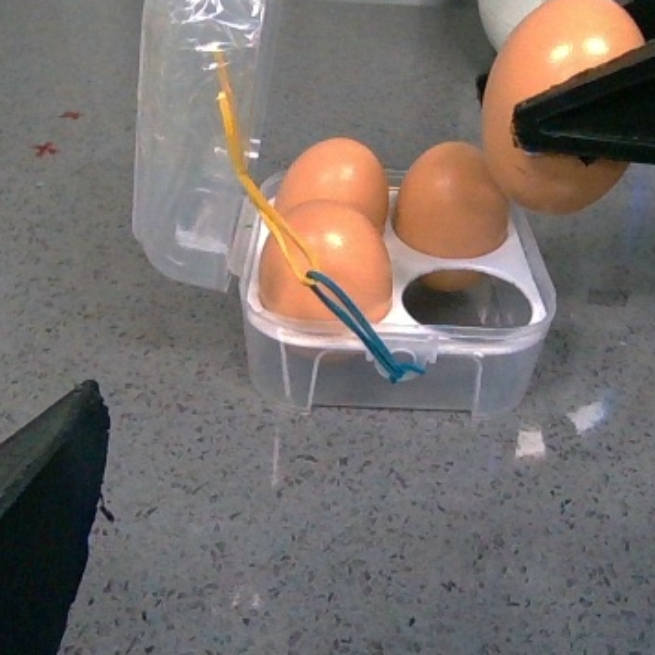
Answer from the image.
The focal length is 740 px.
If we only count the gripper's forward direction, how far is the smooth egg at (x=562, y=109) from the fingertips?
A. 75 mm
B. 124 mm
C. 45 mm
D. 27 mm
A. 75 mm
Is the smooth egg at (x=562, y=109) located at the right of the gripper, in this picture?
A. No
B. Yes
B. Yes
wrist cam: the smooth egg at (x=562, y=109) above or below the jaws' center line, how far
up by 18 mm
